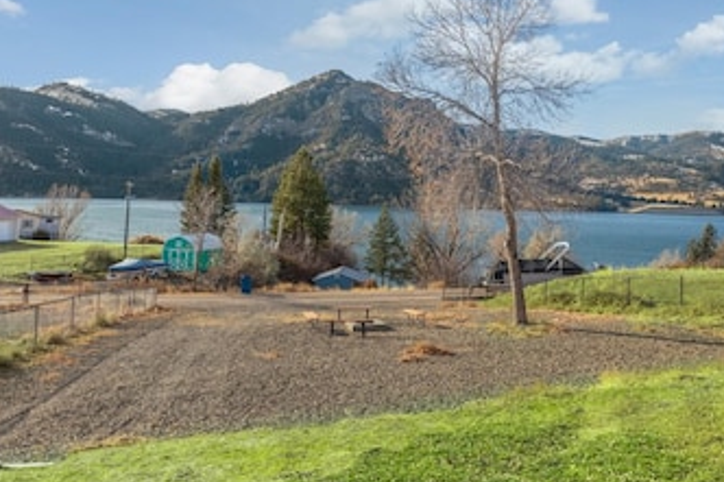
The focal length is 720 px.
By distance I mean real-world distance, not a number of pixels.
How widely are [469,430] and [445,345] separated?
9601 mm

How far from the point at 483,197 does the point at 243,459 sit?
550 inches

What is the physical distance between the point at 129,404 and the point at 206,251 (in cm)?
3532

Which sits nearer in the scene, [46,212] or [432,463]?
[432,463]

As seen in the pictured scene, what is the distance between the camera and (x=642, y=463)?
6.96m

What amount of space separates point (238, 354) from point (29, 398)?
5.31 m

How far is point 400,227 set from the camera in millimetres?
67161

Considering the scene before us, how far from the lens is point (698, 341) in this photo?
16.8 m

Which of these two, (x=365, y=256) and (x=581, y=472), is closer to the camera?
(x=581, y=472)

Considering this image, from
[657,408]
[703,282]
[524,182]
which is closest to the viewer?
[657,408]

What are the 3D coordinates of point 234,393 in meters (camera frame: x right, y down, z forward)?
(-2.37, 2.89, 13.79)

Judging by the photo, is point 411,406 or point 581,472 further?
point 411,406

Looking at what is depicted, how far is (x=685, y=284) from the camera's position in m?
25.2

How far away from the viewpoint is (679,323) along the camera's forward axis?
19646mm

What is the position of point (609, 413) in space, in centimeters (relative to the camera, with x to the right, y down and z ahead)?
(332, 231, 937)

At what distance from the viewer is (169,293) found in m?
38.6

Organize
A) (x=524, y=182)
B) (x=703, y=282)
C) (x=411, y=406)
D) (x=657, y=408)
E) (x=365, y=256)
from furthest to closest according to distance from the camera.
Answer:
(x=365, y=256) > (x=703, y=282) > (x=524, y=182) > (x=411, y=406) > (x=657, y=408)

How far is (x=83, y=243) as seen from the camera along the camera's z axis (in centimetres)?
7297

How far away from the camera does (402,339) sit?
1988cm

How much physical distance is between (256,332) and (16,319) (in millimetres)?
8361

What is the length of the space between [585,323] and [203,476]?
15.4 metres

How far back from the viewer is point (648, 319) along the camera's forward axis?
823 inches

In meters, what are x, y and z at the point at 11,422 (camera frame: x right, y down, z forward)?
(-5.63, 2.93, 12.11)
